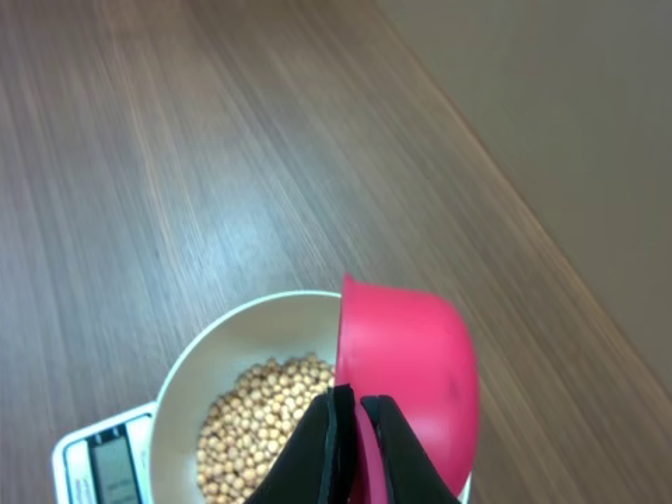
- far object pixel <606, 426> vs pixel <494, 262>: Pixel <494, 262>.
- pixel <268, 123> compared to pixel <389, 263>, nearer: Pixel <389, 263>.
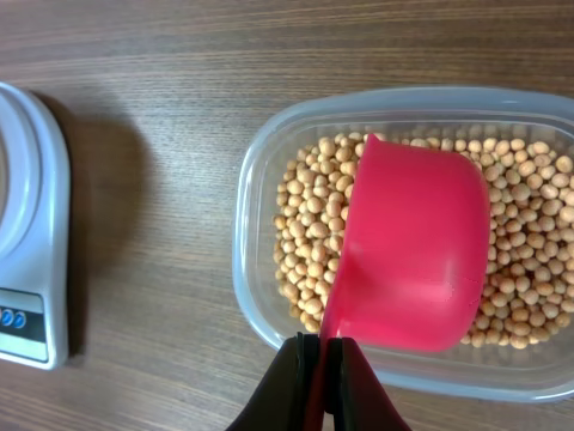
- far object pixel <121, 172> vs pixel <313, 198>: Pixel <121, 172>.
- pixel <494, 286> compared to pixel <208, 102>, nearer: Pixel <494, 286>.
